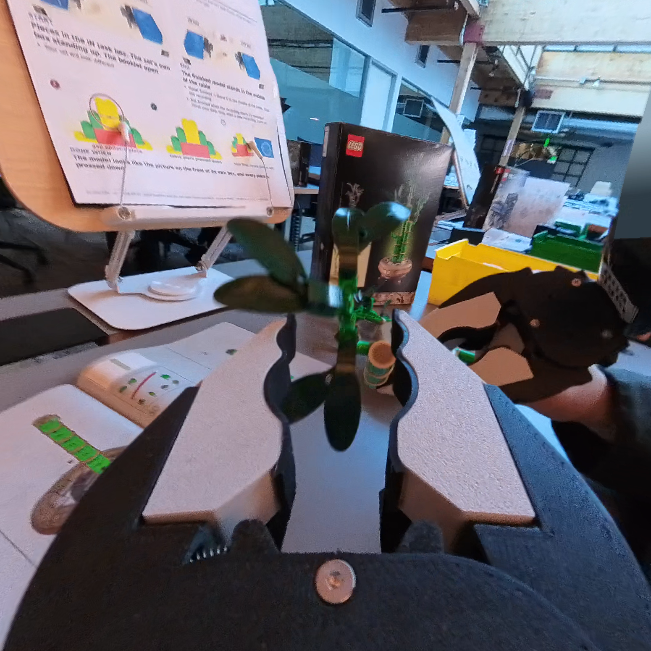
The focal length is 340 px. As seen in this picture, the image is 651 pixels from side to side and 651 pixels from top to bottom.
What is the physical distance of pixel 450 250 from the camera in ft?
2.261

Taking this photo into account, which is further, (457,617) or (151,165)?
(151,165)

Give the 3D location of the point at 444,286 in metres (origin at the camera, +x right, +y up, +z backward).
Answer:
(0.227, 0.071, -0.627)

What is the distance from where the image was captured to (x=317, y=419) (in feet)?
1.066

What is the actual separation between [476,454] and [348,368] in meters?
0.075

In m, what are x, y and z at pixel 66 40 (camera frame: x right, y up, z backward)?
(-0.230, 0.254, -0.338)

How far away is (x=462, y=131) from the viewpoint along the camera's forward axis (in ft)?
4.771

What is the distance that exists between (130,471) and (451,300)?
0.732 ft

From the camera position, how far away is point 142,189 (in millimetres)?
380

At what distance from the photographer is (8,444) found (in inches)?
10.18

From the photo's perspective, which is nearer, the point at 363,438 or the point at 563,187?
the point at 363,438

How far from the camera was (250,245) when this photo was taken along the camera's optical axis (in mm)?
133

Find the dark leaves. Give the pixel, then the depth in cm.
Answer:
(266, 294), 13.0 cm

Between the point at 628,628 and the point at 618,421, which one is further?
the point at 618,421

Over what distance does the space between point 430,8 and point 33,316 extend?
6828mm

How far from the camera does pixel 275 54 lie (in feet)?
15.739

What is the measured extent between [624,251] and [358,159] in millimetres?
396

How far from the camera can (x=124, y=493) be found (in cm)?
6.7
